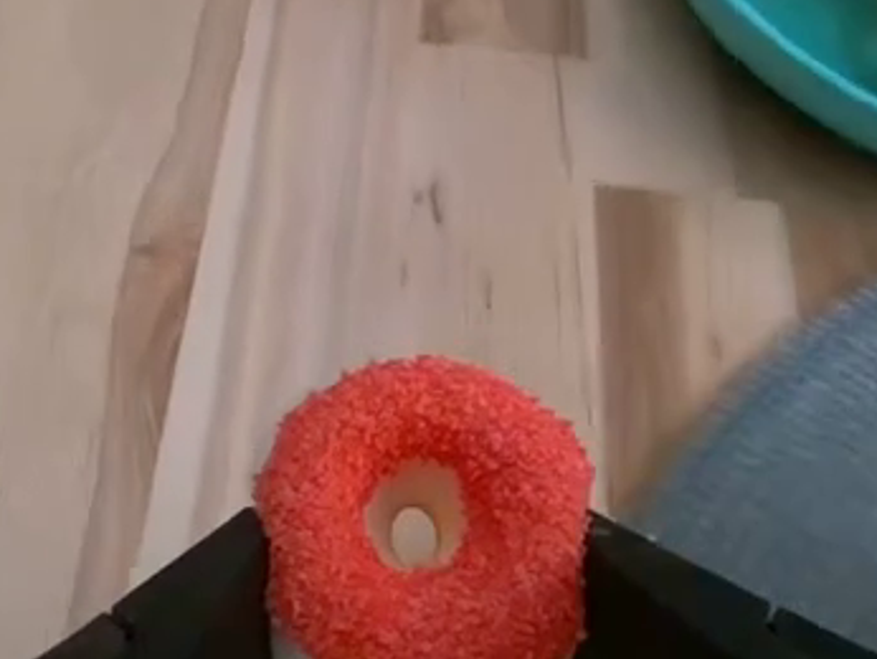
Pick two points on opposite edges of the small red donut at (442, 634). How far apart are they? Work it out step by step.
True span ≈ 3.7 cm
Opposite edges: (265, 522), (581, 543)
Span in pixels = √((581 - 265)² + (543 - 522)²) = 317 px
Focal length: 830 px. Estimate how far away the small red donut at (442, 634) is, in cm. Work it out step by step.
Distance = focal length × true span / span in pixels = 830 × 3.7 / 317 = 9.7 cm
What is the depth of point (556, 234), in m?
0.20
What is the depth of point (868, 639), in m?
0.15
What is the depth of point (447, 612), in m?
0.09
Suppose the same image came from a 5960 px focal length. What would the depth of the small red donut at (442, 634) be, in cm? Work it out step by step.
Distance = focal length × true span / span in pixels = 5960 × 3.7 / 317 = 69.6 cm
